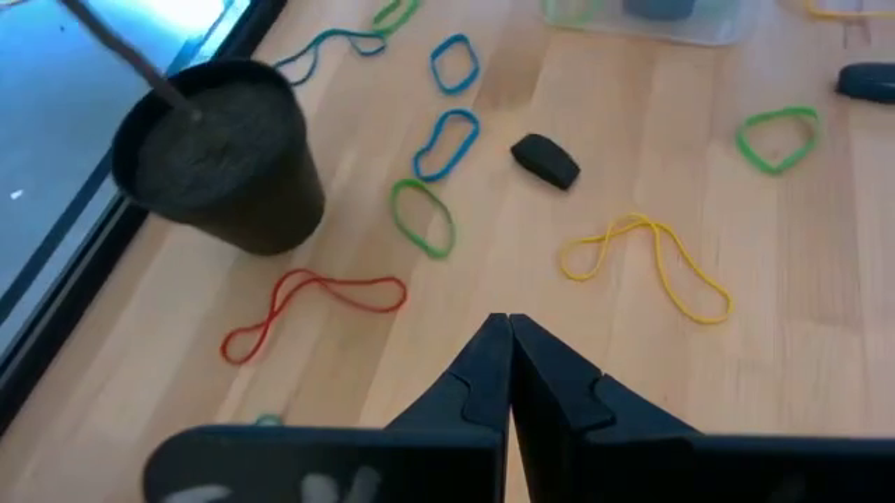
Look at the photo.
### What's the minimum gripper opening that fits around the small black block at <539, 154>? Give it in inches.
1.1 inches

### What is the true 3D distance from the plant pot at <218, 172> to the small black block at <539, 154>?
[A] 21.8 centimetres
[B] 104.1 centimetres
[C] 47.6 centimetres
A

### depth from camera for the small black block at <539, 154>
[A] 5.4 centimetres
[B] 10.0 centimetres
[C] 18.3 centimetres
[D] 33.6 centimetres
D

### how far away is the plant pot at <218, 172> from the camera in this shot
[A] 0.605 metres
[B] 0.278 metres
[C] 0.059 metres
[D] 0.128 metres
B

